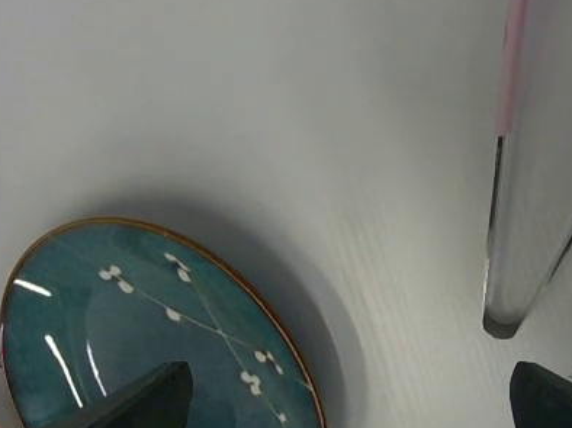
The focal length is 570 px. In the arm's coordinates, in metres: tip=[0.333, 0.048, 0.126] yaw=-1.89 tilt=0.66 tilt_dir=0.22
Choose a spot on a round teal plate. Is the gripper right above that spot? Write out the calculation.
Round teal plate: pixel (112, 299)
Going straight down, the gripper lands at: (447, 267)
Error right in the picture ≈ -0.183 m
Error up in the picture ≈ -0.031 m
Picture right, in the arm's axes = (cos(yaw), sin(yaw)) = (cos(-1.89), sin(-1.89)) = (-0.314, -0.949)
Picture up, in the arm's axes = (-sin(yaw), cos(yaw)) = (0.949, -0.314)
Move = error right · picture right + error up · picture up = -0.183 · (-0.314, -0.949) + (-0.031) · (0.949, -0.314) = (0.028, 0.183) m
Goal = tip + move = (0.333, 0.048) + (0.028, 0.183) = (0.361, 0.231) m
Length of the move = √(0.028² + 0.183²) = 0.185 m
Lined up (within 0.02 m)? 0.185 ≥ 0.02, so no
